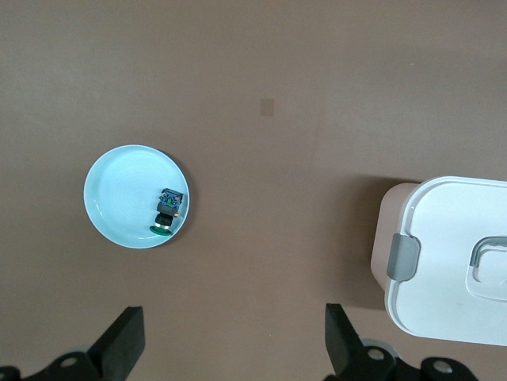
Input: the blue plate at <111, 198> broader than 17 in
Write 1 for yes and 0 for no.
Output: 0
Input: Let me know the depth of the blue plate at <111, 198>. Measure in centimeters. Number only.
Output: 55
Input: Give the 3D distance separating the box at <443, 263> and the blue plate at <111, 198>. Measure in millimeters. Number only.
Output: 543
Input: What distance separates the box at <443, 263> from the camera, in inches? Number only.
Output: 17
